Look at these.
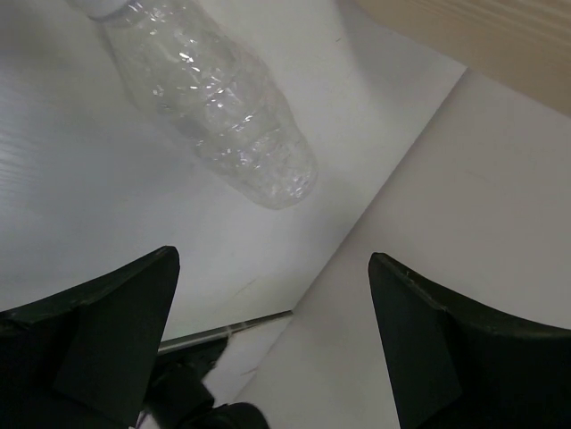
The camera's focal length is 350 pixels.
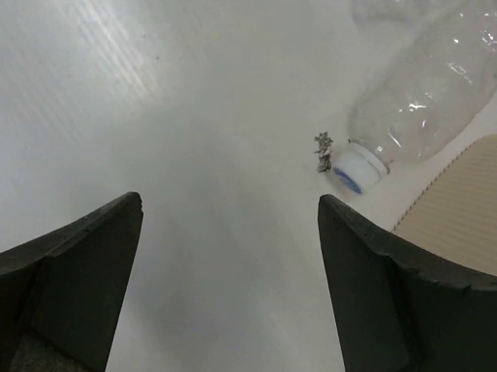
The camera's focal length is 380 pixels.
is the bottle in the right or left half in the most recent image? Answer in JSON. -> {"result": "right"}
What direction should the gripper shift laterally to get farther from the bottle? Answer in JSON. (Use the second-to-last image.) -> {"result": "right"}
